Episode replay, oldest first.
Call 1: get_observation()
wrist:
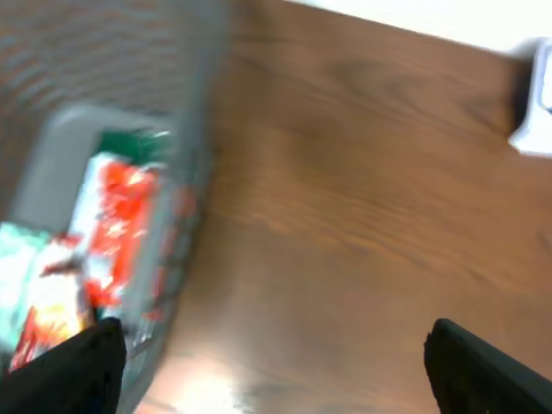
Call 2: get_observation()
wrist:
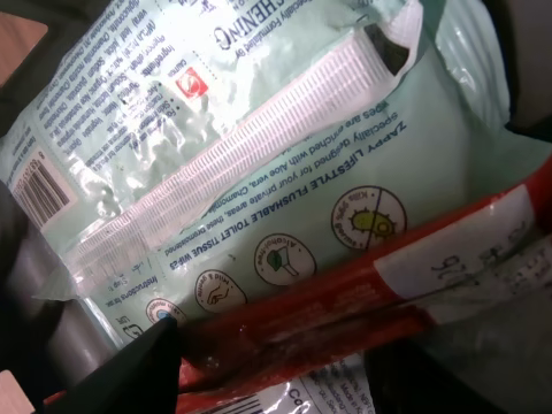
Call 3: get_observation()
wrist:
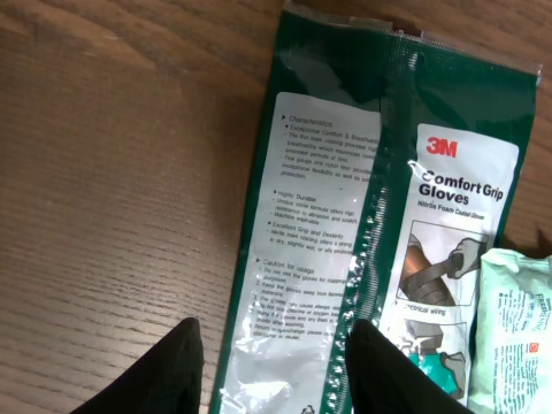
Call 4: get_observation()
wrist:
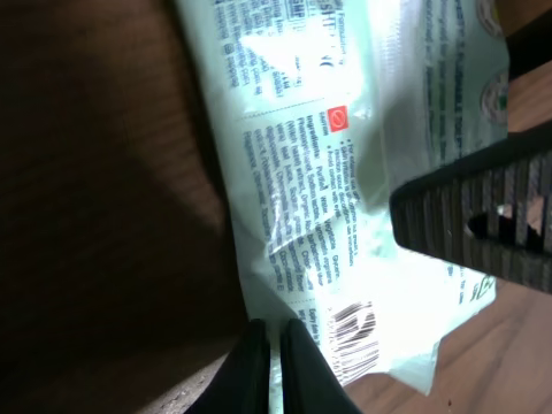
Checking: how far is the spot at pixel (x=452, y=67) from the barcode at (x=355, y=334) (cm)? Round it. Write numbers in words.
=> Seven centimetres.
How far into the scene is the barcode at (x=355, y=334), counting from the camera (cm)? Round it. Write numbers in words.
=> Ten centimetres.
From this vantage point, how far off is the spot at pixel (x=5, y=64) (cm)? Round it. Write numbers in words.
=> Seven centimetres.
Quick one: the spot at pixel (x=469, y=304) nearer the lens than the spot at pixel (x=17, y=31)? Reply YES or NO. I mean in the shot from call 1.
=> NO.
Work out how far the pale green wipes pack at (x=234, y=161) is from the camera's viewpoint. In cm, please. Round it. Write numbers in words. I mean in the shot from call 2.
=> Seven centimetres.
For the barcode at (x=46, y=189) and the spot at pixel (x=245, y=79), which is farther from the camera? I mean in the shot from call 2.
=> The barcode at (x=46, y=189).
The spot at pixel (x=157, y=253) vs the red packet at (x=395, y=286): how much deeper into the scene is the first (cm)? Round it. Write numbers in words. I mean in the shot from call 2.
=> Two centimetres.
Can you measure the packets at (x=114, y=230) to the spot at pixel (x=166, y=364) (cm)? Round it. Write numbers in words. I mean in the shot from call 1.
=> Eighteen centimetres.
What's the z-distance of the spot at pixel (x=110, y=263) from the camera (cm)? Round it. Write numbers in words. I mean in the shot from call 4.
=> Eight centimetres.
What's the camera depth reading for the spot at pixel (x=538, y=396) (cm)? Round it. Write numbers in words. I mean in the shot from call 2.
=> Eight centimetres.
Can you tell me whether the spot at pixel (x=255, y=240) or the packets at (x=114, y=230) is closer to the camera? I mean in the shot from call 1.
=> The packets at (x=114, y=230).
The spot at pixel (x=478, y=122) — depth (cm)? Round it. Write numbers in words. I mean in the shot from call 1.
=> Fifty-five centimetres.
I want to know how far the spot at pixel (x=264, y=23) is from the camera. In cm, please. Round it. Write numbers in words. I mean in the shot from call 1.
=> Fifty-seven centimetres.
